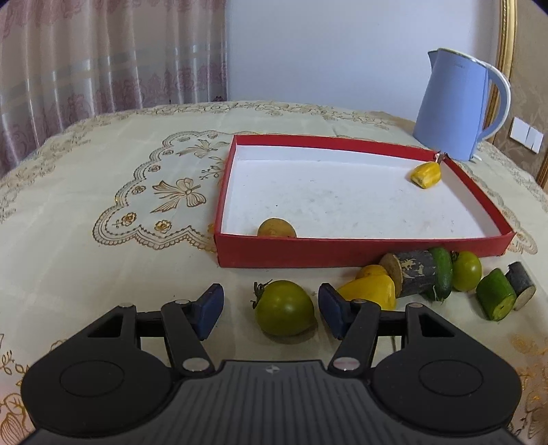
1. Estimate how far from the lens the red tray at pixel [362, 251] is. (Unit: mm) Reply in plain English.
The range from the camera to the red tray at pixel [362, 251] is 179 millimetres.
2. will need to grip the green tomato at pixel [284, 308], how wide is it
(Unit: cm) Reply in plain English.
The real-world width of the green tomato at pixel [284, 308] is close to 3 centimetres.
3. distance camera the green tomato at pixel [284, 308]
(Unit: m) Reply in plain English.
Relative to the camera, the green tomato at pixel [284, 308] sits at a depth of 0.13 metres.
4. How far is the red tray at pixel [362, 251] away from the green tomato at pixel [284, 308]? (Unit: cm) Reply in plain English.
From the red tray at pixel [362, 251] to the green tomato at pixel [284, 308] it is 8 centimetres.
